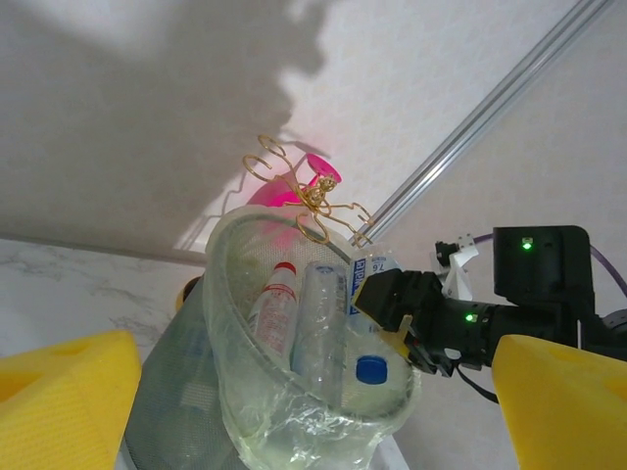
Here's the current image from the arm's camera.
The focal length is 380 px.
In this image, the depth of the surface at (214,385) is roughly 35.5 cm.
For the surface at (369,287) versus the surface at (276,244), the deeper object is the surface at (276,244).
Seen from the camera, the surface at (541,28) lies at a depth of 70.2 cm.
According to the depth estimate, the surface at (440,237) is 84.8 cm from the camera.
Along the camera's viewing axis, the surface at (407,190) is 89.2 cm out.
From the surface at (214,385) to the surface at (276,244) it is 19.7 cm.
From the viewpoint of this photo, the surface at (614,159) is 64.7 cm away.
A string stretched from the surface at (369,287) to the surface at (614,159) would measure 54.8 cm.
